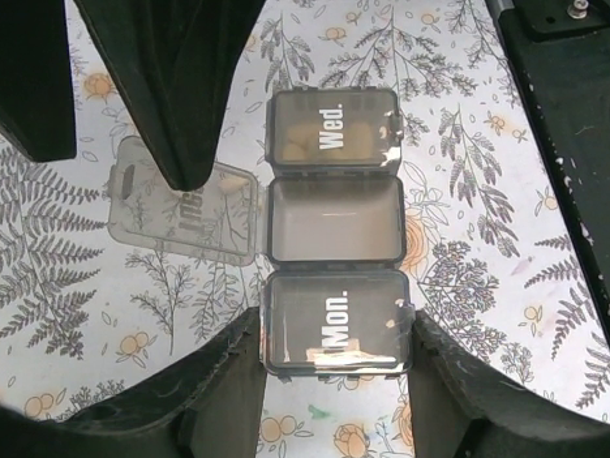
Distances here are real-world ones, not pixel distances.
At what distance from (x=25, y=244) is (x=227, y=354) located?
0.879 ft

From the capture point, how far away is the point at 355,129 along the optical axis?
0.147 m

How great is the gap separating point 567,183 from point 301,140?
0.774 ft

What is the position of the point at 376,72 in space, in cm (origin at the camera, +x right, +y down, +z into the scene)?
(4.9, -10.7, 35.3)

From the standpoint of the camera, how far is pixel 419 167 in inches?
12.77

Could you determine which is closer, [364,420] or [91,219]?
[364,420]

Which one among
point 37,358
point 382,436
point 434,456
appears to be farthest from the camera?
point 37,358

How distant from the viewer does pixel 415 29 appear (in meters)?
0.365

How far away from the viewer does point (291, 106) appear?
0.496 feet

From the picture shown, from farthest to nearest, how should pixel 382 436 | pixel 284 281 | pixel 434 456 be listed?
pixel 382 436 → pixel 284 281 → pixel 434 456

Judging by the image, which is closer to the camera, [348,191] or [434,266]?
[348,191]

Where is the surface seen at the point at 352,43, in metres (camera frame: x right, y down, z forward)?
(0.034, -0.130, 0.363)

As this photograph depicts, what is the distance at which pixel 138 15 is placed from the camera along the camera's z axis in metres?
0.085

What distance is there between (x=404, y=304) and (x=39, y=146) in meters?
0.101

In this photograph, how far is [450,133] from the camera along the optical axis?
33.2 centimetres

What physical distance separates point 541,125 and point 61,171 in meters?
0.315

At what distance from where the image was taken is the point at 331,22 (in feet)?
1.218

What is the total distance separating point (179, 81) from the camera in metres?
0.104

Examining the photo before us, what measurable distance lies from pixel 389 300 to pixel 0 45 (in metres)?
0.108

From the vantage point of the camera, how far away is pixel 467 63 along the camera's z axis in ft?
1.154

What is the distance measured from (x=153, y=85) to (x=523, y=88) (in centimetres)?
31.5

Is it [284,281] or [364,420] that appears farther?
[364,420]

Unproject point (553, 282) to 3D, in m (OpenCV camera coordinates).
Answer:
(0.148, 0.032, 0.290)
